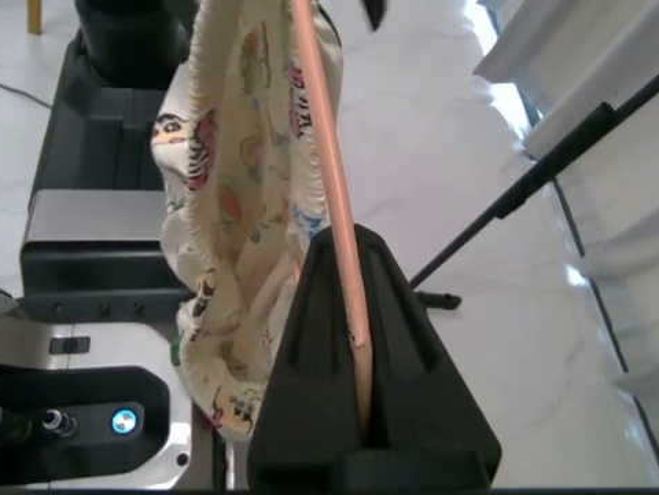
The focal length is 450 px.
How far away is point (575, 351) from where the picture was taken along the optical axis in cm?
144.2

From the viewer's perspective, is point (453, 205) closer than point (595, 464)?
No

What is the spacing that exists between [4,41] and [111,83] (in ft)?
4.086

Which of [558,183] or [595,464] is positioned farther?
[558,183]

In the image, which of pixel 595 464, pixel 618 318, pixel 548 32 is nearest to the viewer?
pixel 595 464

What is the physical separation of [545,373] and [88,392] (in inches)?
53.45

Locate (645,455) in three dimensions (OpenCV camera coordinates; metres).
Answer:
(0.921, 0.607, 1.324)

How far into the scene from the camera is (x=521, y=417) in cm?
125.6

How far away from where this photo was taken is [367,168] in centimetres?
153.3

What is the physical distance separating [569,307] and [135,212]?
1536 millimetres

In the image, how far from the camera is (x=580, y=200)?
1.707 metres

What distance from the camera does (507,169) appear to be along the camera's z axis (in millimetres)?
1776

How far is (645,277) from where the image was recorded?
57.36 inches

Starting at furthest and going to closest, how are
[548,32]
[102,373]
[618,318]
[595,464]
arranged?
[548,32] → [618,318] → [595,464] → [102,373]

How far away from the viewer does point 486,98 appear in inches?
77.29

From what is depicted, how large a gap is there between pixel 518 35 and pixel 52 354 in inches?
79.34

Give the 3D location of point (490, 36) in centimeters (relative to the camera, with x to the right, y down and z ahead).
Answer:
(79.6, -104.4, 222.9)

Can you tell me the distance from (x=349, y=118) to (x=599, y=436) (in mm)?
1277

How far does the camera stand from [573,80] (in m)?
1.732

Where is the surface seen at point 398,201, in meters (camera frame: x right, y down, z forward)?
(0.229, -0.153, 1.504)

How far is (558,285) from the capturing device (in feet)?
5.142

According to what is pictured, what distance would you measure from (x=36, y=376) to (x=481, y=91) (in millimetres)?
2046

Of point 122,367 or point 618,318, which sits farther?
point 618,318
